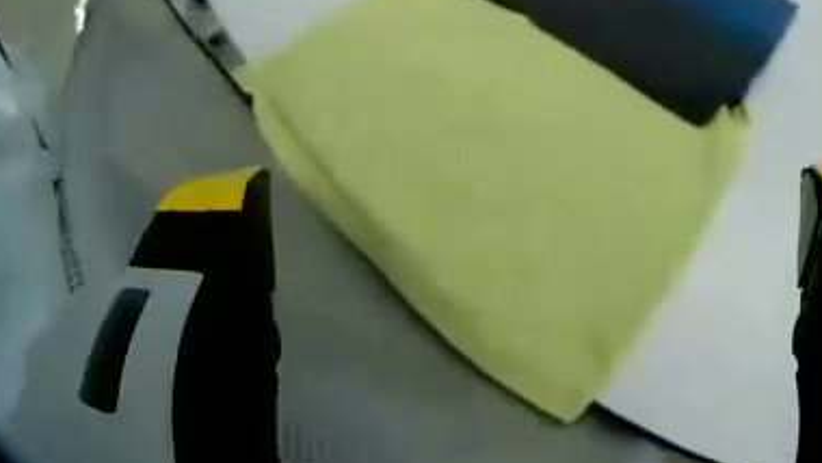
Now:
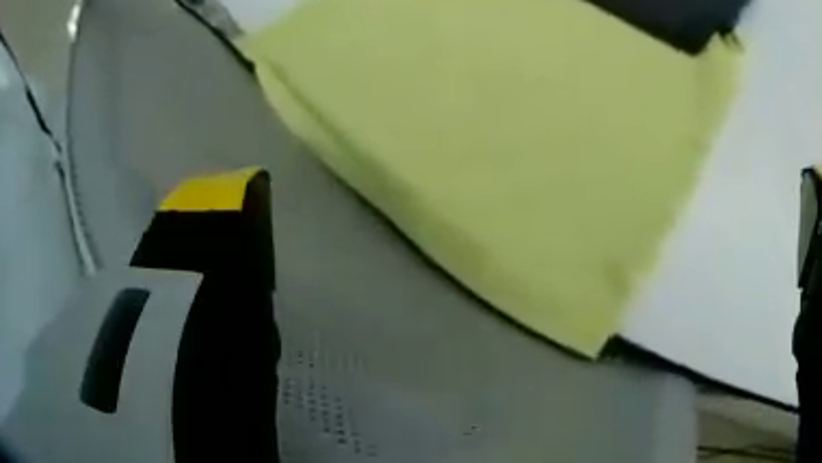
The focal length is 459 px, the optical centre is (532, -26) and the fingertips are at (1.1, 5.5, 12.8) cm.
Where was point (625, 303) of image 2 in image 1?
[607, 374]
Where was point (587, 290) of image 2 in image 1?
[569, 356]
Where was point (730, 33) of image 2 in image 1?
[738, 106]
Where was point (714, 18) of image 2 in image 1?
[724, 88]
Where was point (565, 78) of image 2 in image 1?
[566, 143]
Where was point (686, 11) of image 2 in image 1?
[696, 78]
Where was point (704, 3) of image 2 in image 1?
[714, 70]
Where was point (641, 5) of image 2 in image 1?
[650, 68]
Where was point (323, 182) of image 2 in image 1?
[313, 224]
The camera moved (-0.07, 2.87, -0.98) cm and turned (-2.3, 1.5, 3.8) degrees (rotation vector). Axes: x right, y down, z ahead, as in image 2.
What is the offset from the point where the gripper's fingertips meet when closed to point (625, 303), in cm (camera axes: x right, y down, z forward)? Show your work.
In image 1: (607, 374)
Lens distortion: too large to triangulate
Depth ~ 19.1 cm
Right of the camera ~ 4.8 cm
Down from the camera ~ 17.2 cm
From the fingertips = (right, down, depth) - fingertips = (4.8, 17.2, 19.1) - (1.1, 5.5, 12.8) = (3.7, 11.7, 6.3) cm
If I closed now, would that point be between the fingertips? no
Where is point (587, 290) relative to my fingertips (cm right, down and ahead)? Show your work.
In image 1: (569, 356)
Lens distortion: too large to triangulate
Depth ~ 19.9 cm
Right of the camera ~ 2.9 cm
Down from the camera ~ 16.7 cm
From the fingertips = (right, down, depth) - fingertips = (2.9, 16.7, 19.9) - (1.1, 5.5, 12.8) = (1.8, 11.2, 7.1) cm
If I closed now, would that point be between the fingertips? no
